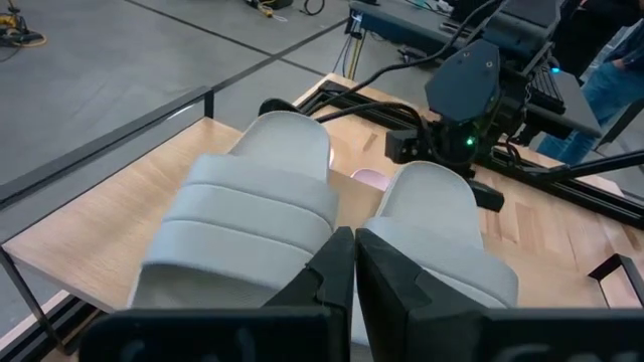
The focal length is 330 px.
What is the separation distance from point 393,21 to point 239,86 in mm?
1356

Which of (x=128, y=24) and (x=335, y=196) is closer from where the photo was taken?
(x=335, y=196)

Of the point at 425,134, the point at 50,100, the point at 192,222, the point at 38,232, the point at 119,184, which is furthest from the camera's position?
the point at 50,100

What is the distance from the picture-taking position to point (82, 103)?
5.317 ft

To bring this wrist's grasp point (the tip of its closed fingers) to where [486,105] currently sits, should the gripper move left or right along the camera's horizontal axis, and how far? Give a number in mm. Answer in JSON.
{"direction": "right", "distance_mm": 143}

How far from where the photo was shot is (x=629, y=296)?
26.1 centimetres

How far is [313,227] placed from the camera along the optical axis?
0.635 feet

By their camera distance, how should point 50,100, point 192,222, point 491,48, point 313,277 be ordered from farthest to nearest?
point 50,100 → point 491,48 → point 192,222 → point 313,277

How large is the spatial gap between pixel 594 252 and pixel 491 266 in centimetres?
53.4

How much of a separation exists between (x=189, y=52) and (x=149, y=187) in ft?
8.007

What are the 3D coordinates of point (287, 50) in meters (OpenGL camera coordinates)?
(-0.309, 1.094, -2.663)

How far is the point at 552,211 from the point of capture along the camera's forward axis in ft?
2.078

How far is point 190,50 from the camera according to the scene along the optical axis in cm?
236.3

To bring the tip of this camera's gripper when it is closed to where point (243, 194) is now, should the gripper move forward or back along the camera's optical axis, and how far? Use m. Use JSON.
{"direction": "forward", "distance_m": 0.085}

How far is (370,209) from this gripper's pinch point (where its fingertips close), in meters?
0.191

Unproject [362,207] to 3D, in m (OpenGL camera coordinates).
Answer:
(0.034, -0.021, -0.297)

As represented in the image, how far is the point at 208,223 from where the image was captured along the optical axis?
0.178 metres

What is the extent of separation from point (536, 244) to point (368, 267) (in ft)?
1.924

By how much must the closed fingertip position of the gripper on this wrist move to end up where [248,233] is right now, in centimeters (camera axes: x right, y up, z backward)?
(-5.2, -0.8, -7.0)

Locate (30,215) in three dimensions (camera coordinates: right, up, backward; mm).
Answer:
(-190, -20, -209)

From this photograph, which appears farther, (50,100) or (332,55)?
(332,55)

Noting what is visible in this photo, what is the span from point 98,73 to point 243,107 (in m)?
0.851

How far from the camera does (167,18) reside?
9.120 feet

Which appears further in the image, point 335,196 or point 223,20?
point 223,20

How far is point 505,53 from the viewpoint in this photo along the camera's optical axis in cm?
32.7

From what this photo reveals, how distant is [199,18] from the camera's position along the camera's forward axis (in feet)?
9.192

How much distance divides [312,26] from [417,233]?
11.467ft
